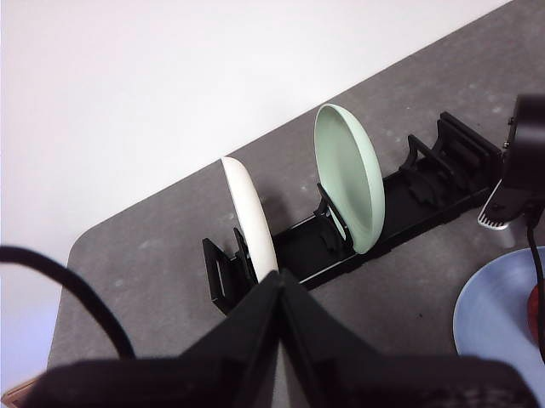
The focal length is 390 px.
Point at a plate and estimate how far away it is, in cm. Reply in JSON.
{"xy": [349, 170], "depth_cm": 53.0}
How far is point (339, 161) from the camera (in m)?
0.551
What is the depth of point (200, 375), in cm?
5.4
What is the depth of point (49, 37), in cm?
64.2
